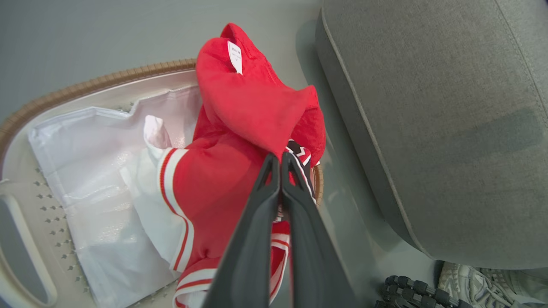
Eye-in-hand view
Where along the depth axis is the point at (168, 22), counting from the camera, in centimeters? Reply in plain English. I'd say 38.7 centimetres.
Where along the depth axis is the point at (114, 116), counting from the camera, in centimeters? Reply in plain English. The point at (114, 116) sits about 20.8 centimetres away.
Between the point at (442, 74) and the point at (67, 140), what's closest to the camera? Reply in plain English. The point at (67, 140) is closest.
